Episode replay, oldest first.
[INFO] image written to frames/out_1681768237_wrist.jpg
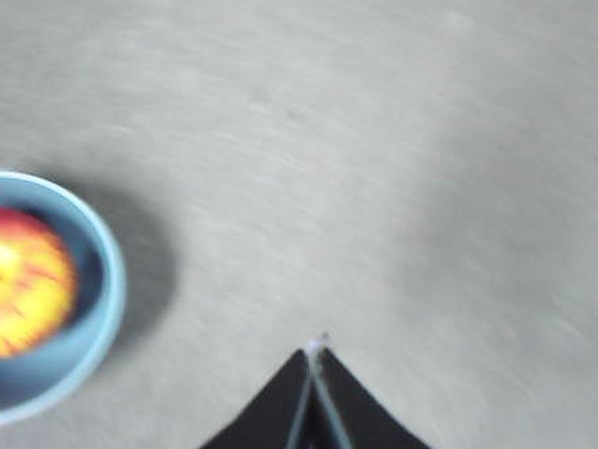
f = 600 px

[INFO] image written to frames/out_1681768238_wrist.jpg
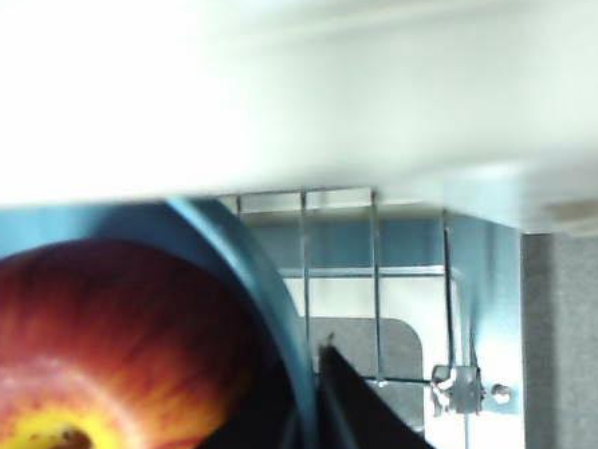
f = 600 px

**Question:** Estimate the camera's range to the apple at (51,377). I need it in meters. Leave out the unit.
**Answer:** 0.105

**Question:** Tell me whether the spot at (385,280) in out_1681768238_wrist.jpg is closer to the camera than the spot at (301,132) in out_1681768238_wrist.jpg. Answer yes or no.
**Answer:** no

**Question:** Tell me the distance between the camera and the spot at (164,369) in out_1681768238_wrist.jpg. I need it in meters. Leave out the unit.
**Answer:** 0.107

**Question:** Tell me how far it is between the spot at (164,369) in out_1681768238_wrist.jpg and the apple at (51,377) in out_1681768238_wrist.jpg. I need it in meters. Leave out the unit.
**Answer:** 0.019

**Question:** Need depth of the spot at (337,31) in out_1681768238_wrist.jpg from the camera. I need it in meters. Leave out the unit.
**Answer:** 0.062

